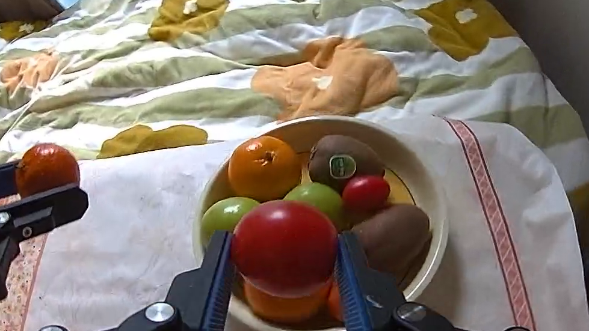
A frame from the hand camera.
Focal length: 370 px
Input: Please report the distance between the lens and the red tomato at (283, 244). A rough figure will do. Use a full sentence.
Output: Along the camera's viewing axis, the red tomato at (283, 244) is 11cm out.
Input: How wide is the red tomato at (283, 244), so I know how far to open the claw? A rough figure will do. Use a full sentence.
Output: The width across the red tomato at (283, 244) works out to 3cm.
Input: I want the one farther from the camera, the flowered green-striped quilt or the bowl. Use a full sentence.
Output: Checking the flowered green-striped quilt against the bowl, the farther from the camera turns out to be the flowered green-striped quilt.
